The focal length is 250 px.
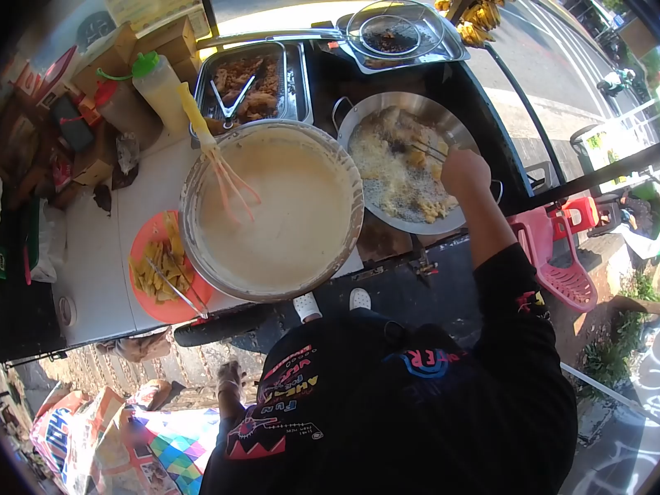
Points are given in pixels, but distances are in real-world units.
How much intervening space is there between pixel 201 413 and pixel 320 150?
1208 millimetres

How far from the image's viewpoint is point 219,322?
0.983 m

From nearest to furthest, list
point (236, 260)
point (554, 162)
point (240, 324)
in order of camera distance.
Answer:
point (236, 260)
point (554, 162)
point (240, 324)

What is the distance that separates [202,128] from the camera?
1.102ft

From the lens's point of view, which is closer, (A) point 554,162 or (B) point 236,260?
(B) point 236,260

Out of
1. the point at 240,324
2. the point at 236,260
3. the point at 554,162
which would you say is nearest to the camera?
the point at 236,260

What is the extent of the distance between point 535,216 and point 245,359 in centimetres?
214.1

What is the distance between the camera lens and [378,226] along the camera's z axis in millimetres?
813

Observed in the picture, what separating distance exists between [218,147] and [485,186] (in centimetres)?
44.5

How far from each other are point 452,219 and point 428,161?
0.606 feet

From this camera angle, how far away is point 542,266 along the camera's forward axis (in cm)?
125.1

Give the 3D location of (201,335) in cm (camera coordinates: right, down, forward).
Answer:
(-52.7, 35.2, 89.0)

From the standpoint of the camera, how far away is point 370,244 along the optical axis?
81.5cm

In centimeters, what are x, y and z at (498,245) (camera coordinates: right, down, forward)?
(25.8, -0.3, 32.6)

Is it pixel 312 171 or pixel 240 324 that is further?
pixel 240 324

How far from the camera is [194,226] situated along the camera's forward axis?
38.0 cm

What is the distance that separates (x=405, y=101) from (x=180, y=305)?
696mm

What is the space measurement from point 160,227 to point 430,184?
2.217 feet

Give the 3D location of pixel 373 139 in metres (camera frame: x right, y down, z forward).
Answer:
(0.117, -0.298, 0.644)

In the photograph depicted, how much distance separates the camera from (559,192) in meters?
0.439

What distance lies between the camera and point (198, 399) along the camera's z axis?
1.104 meters

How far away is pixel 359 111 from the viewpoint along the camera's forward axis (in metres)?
0.607
